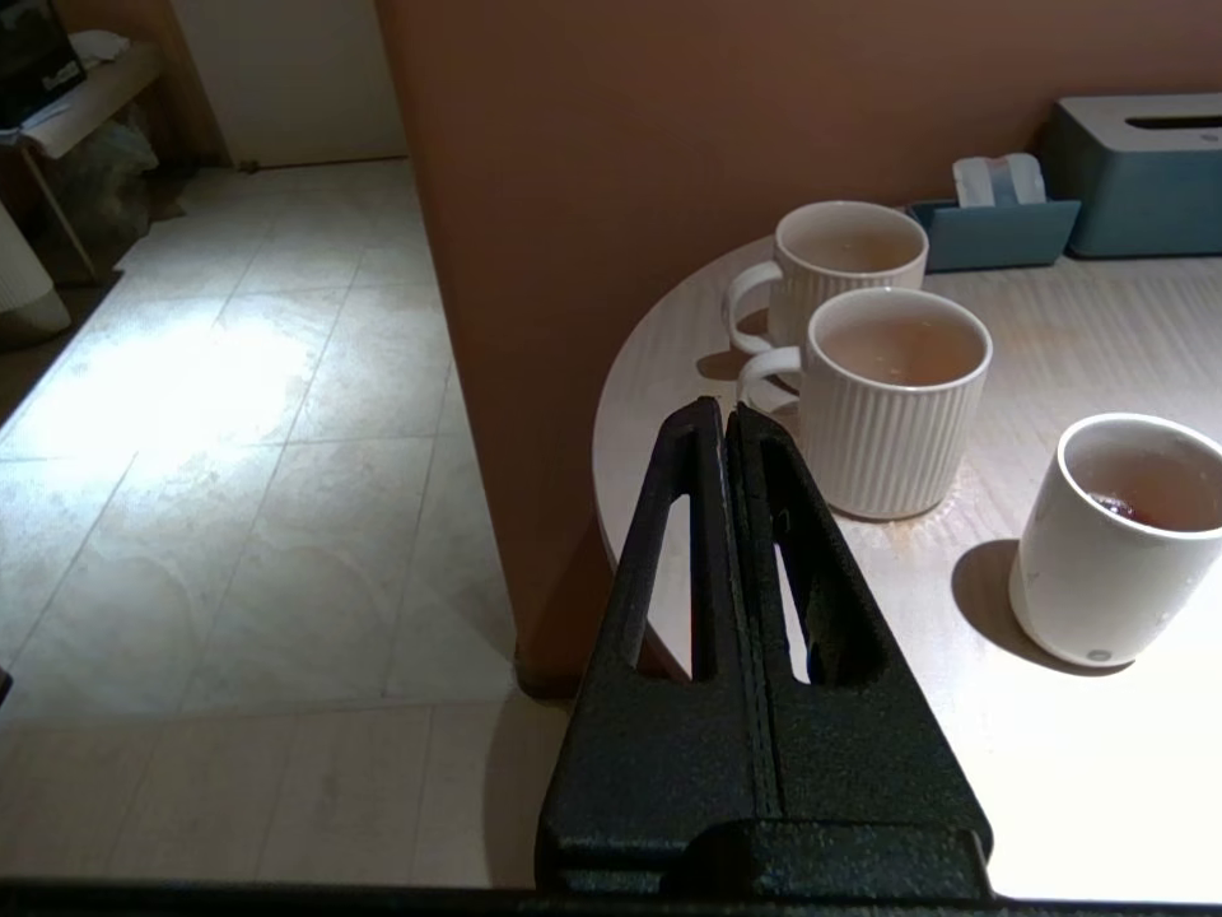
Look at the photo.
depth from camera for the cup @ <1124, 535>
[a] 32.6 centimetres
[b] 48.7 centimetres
a
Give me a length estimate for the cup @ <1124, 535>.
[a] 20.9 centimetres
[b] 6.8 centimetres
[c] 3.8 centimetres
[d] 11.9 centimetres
d
